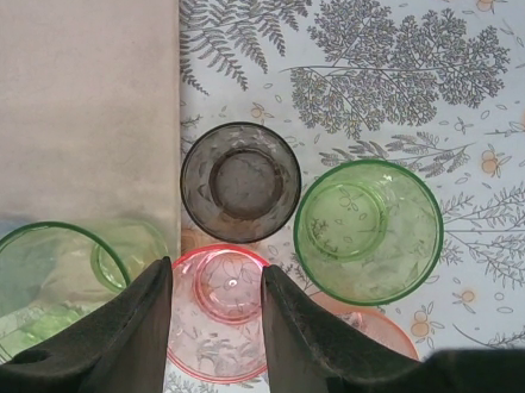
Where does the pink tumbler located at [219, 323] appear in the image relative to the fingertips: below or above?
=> Below.
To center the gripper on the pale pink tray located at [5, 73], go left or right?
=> Left.
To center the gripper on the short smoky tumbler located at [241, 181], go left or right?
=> Right.
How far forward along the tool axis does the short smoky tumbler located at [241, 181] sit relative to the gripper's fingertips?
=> Around 16.7 cm.
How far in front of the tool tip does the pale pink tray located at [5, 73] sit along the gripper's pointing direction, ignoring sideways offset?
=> Around 24.1 cm.
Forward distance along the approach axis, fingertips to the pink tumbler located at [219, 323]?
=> Around 9.0 cm.
